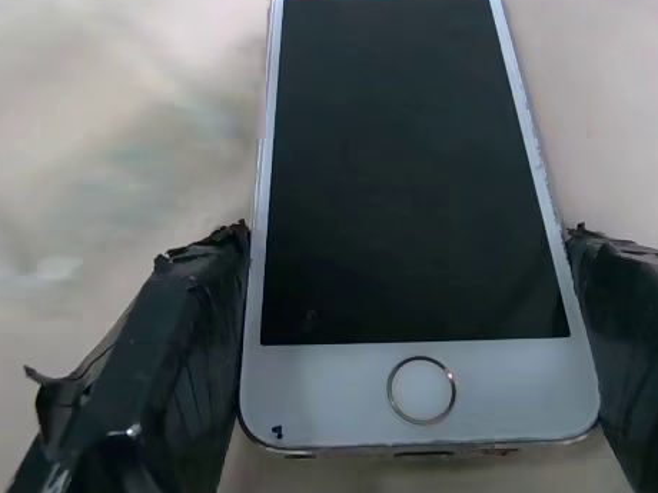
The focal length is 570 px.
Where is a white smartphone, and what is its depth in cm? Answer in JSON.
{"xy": [412, 310], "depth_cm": 9.2}
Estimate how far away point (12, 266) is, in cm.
10.8
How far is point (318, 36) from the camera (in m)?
0.129
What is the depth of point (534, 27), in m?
0.143
